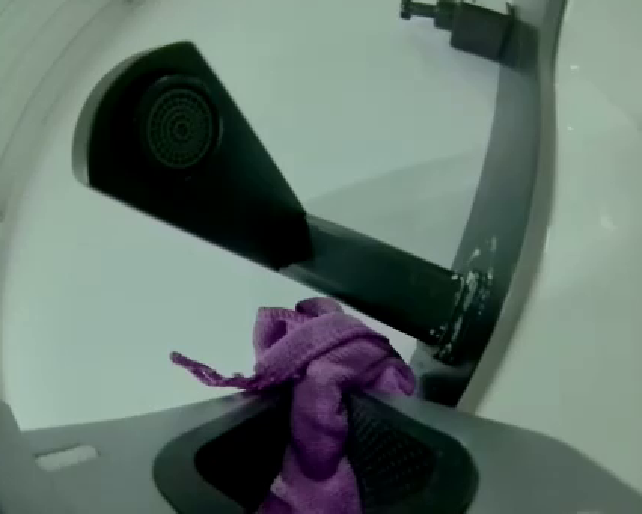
> What is the distance between the cloth seen at <317, 361> and the surface at <193, 394>, measured point to point?
A) 0.212 metres
B) 0.746 metres
C) 0.322 metres
D) 0.490 metres
A
> How far off is the surface at <193, 394> from whoever took this picture?
A) 0.618 metres
B) 0.362 metres
C) 1.054 metres
D) 0.212 metres
D
> The cloth seen at <317, 361> closer than 0.056 metres to the lens?
A) Yes
B) No
B
> Please report how much more distance separates the camera from the surface at <160, 258> than from the surface at <481, 172>.
A) 0.077 metres
B) 0.040 metres
A
> How far does the surface at <374, 70> sit from the surface at <192, 244>?
A) 0.300 metres
B) 0.527 metres
C) 0.927 metres
A
> Depth comparison between the surface at <323, 404> and the surface at <374, 70>: which is farther?
A) the surface at <323, 404>
B) the surface at <374, 70>
B
> Work out how far the surface at <192, 244> is from the camera's viewpoint.
A) 0.241 metres
B) 0.410 metres
A
